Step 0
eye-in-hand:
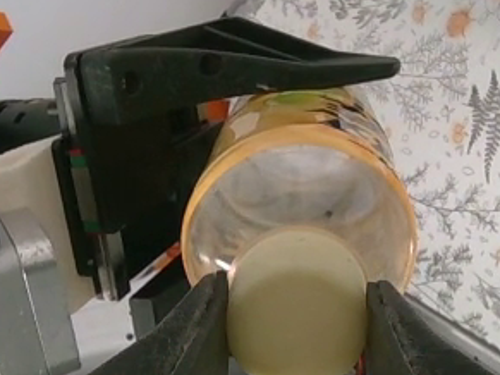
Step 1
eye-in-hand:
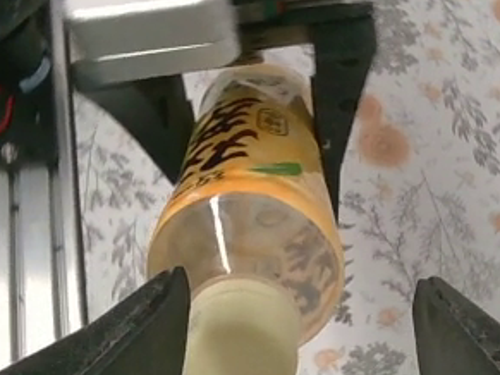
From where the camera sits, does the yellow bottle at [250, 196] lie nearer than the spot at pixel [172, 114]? Yes
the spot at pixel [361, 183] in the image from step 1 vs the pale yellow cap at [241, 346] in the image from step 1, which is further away spot at pixel [361, 183] in the image from step 1
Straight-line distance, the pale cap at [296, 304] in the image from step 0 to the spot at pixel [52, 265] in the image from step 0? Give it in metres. 0.08
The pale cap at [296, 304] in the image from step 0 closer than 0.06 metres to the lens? No
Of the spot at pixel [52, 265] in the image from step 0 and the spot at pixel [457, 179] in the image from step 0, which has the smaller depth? spot at pixel [52, 265] in the image from step 0
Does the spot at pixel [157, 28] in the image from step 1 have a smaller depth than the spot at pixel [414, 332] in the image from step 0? No
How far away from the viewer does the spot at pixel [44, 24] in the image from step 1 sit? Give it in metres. 0.61
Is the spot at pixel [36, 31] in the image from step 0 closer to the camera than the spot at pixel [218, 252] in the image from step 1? No
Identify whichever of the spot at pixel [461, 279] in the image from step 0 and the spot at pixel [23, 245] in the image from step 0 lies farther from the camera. spot at pixel [461, 279] in the image from step 0
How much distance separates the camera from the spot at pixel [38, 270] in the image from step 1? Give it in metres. 0.51
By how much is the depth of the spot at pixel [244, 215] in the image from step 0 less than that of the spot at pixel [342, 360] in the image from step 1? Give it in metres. 0.32
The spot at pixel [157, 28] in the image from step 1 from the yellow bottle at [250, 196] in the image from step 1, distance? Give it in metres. 0.05
